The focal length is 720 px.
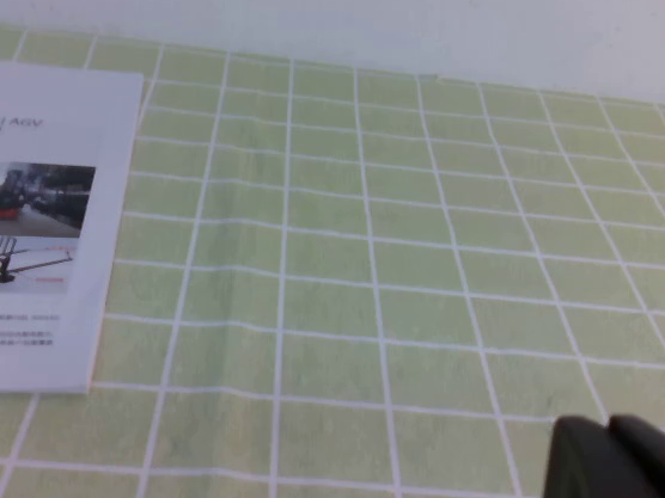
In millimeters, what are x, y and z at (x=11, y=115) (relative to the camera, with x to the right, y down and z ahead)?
(-195, -81, 442)

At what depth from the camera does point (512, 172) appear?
0.490 m

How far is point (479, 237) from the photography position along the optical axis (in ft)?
1.400

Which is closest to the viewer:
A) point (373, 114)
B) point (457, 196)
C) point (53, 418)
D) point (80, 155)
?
point (53, 418)

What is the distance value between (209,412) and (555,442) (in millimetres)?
207

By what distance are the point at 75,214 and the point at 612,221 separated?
12.65 inches

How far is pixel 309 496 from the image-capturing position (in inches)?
10.90

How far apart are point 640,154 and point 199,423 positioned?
15.52 inches

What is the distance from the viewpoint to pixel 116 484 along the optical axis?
0.267 metres

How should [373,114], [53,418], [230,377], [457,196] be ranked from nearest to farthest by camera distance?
[53,418]
[230,377]
[457,196]
[373,114]

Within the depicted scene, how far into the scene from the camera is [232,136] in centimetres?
46.6

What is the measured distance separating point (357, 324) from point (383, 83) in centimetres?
26.5

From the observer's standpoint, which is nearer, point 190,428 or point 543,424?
point 190,428

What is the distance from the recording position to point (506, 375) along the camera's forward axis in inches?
13.52

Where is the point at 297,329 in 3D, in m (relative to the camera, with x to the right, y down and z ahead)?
(-0.017, 0.038, 0.344)

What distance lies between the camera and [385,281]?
1.256 ft

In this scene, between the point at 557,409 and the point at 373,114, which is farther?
the point at 373,114

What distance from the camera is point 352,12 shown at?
0.550 metres

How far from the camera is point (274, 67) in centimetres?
55.0

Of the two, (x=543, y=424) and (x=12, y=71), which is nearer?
(x=543, y=424)

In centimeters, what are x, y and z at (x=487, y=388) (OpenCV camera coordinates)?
(7.1, 6.5, 33.5)

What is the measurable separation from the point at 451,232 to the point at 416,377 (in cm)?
12.0

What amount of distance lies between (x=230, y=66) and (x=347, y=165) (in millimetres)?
140
